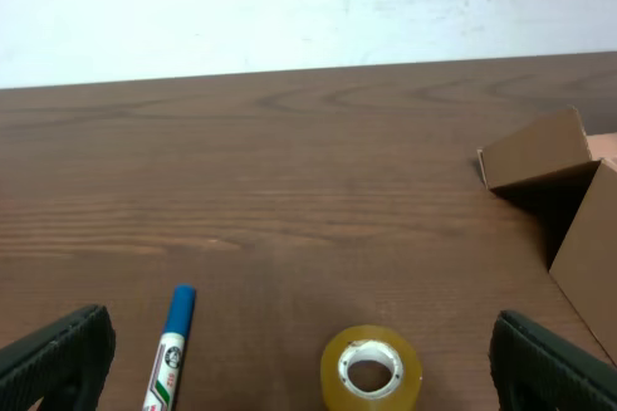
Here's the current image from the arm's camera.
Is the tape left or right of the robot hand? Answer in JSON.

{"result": "right"}

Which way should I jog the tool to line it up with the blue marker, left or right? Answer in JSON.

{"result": "left"}

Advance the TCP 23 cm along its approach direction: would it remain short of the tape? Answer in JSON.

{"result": false}

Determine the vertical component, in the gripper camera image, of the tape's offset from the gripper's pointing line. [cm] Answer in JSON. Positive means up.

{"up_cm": -11.5}

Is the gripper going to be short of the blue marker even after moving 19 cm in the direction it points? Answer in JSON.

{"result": false}

